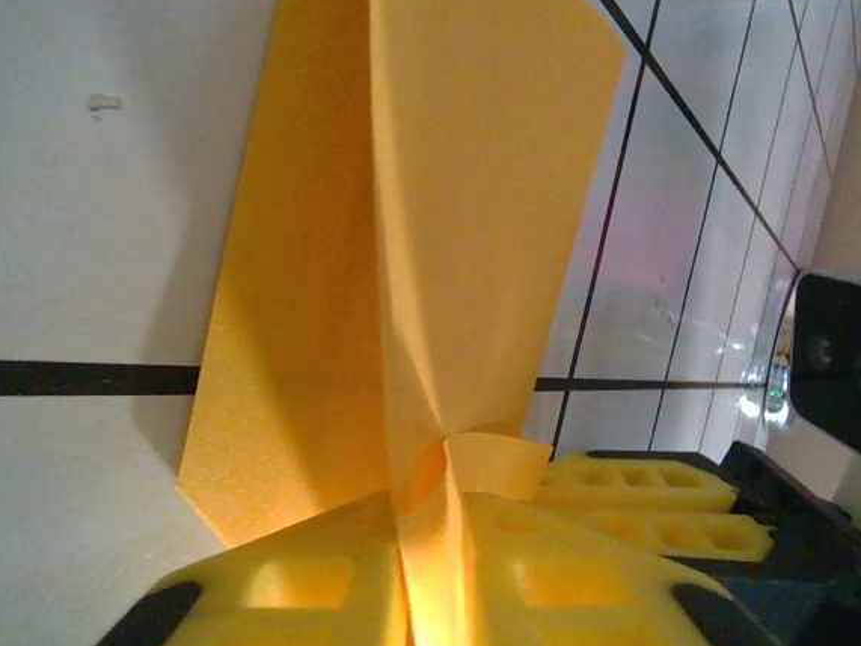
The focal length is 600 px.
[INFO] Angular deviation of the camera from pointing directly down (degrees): 53
